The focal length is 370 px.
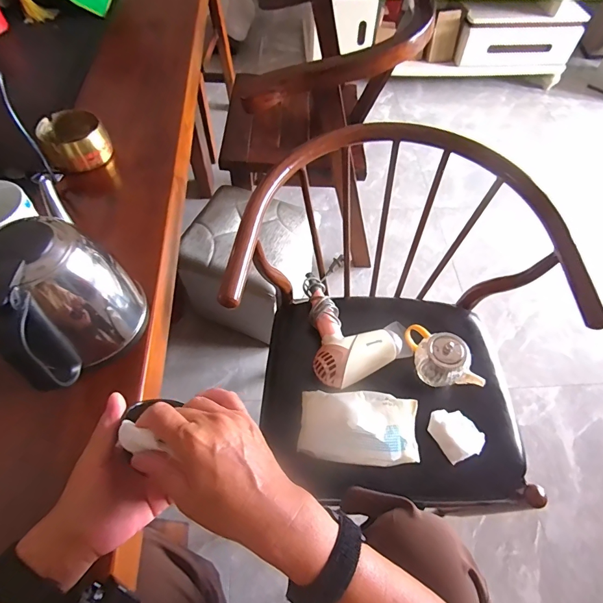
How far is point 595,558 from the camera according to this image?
911mm

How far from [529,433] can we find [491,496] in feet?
1.932

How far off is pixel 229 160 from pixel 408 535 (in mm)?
1029

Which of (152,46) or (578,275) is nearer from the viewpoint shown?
(578,275)

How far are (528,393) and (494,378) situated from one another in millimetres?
600

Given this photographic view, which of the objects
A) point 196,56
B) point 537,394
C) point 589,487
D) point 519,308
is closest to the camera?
point 196,56

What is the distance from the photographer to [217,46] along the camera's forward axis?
1.677 meters

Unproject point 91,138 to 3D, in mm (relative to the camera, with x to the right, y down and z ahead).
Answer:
(-323, -250, 590)

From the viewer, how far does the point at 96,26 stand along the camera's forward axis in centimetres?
96.0

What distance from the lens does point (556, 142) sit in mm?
2082

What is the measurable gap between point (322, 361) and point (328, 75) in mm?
666

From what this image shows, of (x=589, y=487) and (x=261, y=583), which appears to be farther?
(x=589, y=487)

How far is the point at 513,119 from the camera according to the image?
2.102 m

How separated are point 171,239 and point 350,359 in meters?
0.338

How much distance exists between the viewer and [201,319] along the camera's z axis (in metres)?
1.234

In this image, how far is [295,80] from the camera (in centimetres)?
87.9

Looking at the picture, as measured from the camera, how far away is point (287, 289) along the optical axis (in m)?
0.737

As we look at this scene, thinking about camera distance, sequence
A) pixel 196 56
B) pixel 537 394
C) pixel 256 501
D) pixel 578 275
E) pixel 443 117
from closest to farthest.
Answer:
pixel 256 501, pixel 578 275, pixel 196 56, pixel 537 394, pixel 443 117

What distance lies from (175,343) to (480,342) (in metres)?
0.917

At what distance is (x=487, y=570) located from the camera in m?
0.905

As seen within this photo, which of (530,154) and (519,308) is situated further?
(530,154)

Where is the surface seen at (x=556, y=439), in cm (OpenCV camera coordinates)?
(74.4, 40.3, 107.2)

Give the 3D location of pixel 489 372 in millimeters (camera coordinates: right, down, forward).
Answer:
(351, 134, 693)
